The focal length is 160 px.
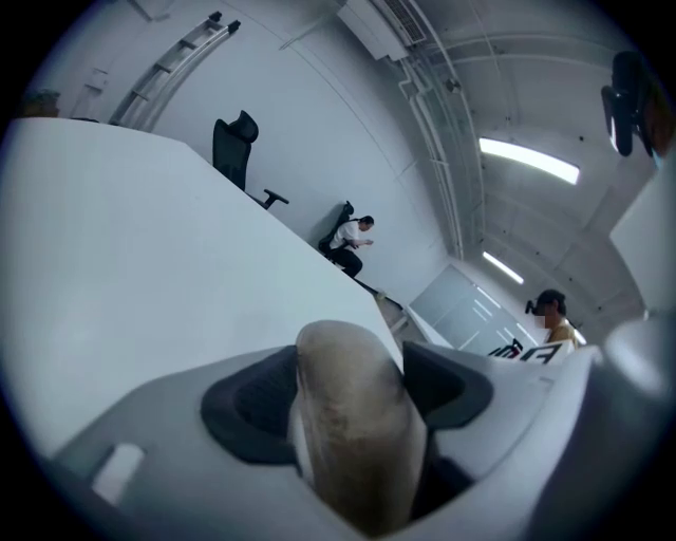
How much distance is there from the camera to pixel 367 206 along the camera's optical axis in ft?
8.272

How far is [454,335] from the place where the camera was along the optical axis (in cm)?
352.2

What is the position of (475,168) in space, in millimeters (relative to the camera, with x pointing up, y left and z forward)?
(1831, -2445, 2189)

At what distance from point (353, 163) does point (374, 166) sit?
1.178ft

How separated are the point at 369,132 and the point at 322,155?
766mm

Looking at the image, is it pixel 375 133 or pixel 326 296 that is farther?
pixel 375 133

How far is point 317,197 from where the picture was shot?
2.132 meters

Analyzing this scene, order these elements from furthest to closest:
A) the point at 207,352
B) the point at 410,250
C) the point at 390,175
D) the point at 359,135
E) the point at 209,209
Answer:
the point at 410,250, the point at 390,175, the point at 359,135, the point at 209,209, the point at 207,352

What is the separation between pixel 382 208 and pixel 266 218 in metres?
2.594

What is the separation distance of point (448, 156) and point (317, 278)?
3.223m

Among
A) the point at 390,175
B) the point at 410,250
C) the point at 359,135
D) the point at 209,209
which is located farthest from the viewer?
the point at 410,250

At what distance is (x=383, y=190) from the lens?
246.6cm

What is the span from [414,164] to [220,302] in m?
3.167

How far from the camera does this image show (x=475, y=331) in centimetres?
323.8

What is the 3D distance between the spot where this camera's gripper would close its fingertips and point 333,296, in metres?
0.226

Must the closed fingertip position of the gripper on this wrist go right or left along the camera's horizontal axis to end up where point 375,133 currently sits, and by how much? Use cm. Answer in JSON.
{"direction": "right", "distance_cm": 42.5}

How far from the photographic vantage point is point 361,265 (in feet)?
7.759

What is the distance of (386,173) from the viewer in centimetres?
229.9

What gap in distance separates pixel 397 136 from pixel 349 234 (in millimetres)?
1751

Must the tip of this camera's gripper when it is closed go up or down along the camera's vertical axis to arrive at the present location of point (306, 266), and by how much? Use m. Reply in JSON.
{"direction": "up", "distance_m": 0.052}

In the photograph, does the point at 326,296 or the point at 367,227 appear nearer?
the point at 326,296

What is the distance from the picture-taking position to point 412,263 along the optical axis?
3.921m

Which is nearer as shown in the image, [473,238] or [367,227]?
[367,227]

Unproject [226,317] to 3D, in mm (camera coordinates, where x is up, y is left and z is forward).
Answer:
(-51, 118, 133)

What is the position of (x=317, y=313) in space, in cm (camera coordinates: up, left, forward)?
(-7.6, 4.5, 24.8)

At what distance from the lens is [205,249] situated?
0.165 meters

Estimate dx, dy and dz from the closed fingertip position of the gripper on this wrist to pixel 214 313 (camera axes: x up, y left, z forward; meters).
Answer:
(0.007, 0.135, 0.016)
